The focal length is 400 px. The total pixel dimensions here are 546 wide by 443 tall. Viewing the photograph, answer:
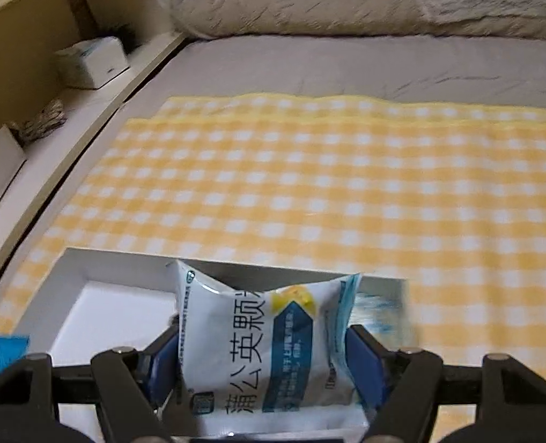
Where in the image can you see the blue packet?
[1, 355]

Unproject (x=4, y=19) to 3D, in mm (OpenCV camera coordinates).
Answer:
(-537, -412, 592)

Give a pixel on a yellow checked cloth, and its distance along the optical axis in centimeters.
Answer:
(369, 194), 41.6 centimeters

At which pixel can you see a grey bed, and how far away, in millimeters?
[369, 71], 607 millimeters

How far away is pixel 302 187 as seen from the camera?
1.442ft

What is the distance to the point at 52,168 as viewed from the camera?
1.700ft

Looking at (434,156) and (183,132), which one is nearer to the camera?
(434,156)

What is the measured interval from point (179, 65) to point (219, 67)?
4.21 inches

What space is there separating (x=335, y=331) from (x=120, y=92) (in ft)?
2.165

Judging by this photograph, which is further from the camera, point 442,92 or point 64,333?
point 442,92

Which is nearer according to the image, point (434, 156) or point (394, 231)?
point (394, 231)

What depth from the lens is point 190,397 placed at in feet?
0.370

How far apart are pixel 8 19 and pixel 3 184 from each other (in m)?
0.385

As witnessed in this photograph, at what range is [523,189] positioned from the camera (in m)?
0.369

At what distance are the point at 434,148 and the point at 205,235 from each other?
0.283 meters

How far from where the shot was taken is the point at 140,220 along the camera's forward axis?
43.8 cm

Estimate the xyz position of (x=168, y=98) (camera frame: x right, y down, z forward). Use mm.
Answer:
(-174, -206, 632)

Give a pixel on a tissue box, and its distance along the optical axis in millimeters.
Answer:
(95, 63), 673 millimeters

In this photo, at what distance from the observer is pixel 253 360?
115 mm

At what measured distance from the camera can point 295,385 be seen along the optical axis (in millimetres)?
118

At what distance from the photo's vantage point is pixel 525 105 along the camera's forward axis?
1.532 ft
